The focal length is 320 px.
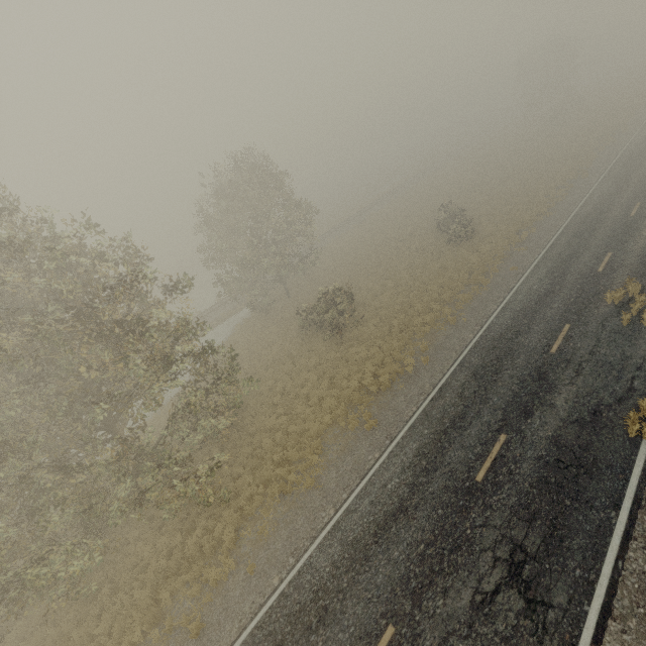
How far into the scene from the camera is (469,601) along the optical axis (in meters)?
8.94

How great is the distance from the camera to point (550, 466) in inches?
431

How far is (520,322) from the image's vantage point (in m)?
17.3

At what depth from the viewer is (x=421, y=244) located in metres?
31.9

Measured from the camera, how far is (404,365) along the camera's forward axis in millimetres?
18391

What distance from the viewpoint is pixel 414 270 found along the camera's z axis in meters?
28.2

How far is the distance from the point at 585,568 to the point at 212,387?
13.7 metres

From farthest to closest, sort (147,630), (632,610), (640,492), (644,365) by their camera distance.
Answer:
(644,365) → (147,630) → (640,492) → (632,610)

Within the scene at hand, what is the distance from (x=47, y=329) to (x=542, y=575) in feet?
54.4

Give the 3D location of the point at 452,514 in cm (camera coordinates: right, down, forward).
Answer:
(437, 644, 1088)

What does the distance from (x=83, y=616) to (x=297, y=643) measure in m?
10.0

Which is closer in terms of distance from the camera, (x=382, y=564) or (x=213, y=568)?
(x=382, y=564)

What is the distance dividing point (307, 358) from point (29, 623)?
58.6 feet

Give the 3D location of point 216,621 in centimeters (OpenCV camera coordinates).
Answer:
(-370, 1037, 1123)

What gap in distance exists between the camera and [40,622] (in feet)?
44.4

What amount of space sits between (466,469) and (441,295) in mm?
13524

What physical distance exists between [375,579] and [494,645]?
3347 mm

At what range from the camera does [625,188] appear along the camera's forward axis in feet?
82.3

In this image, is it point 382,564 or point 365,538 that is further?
point 365,538

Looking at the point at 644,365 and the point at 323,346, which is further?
the point at 323,346

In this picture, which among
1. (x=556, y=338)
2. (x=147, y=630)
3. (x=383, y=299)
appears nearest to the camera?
(x=147, y=630)
